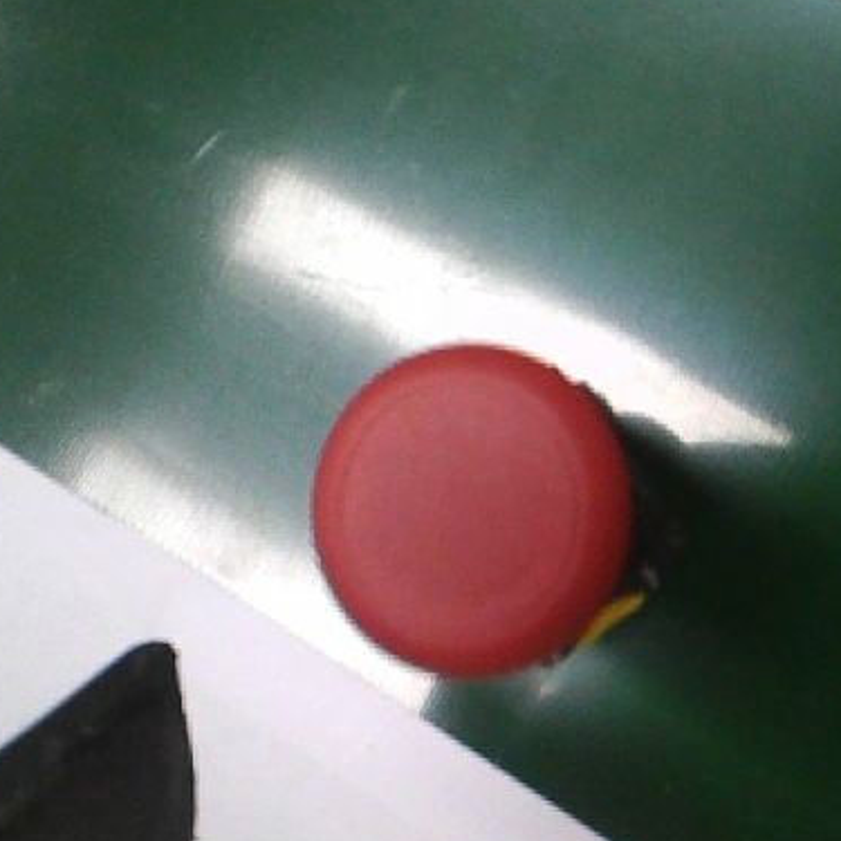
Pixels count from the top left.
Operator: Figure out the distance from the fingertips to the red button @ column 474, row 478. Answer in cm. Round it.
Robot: 3 centimeters in a straight line.
